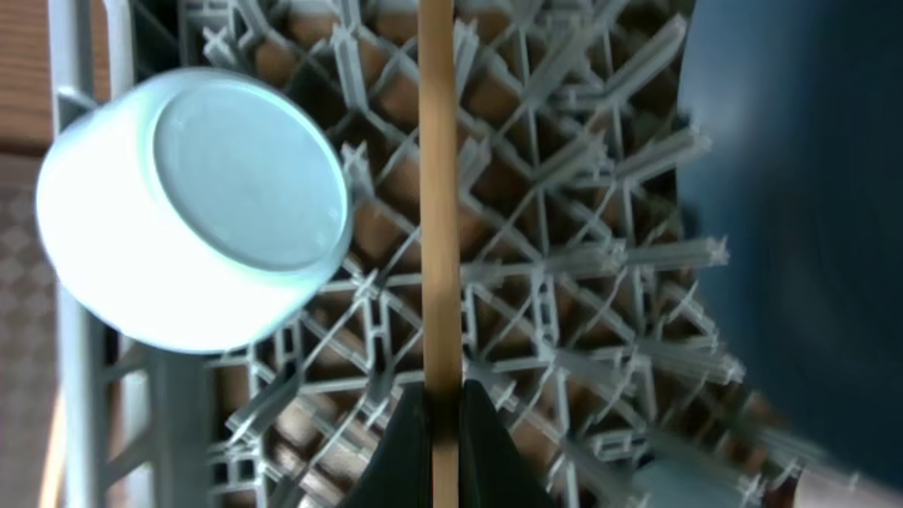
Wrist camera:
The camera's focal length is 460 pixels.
teleop here, will the white bowl at 195,199 fit between the pads at 8.2 inches open? Answer yes or no.

yes

Need depth of the white bowl at 195,199 from the camera. Roughly is fine. Spell it out.

six inches

